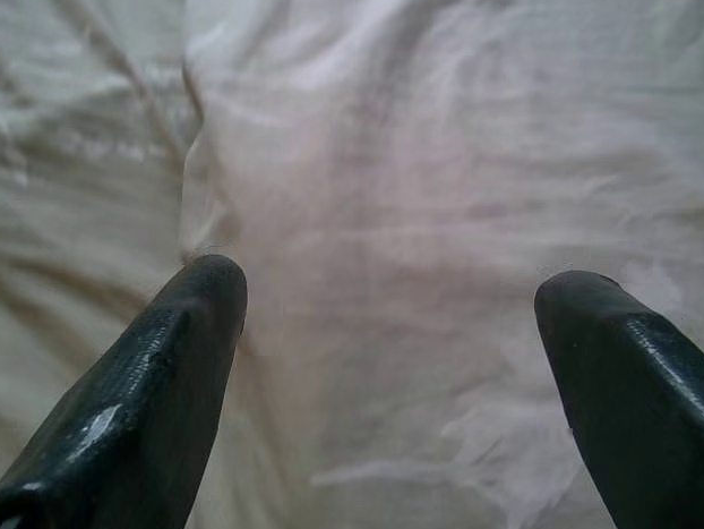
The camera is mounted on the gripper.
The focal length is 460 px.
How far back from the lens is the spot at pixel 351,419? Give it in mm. Approximately 149 mm.
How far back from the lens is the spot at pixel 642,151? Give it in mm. Approximately 220 mm.
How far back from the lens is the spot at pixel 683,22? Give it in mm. Approximately 274 mm.
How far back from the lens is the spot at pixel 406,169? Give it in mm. Approximately 192 mm.
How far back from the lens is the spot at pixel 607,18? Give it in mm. Approximately 267 mm.
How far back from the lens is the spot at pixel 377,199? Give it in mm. Approximately 182 mm.
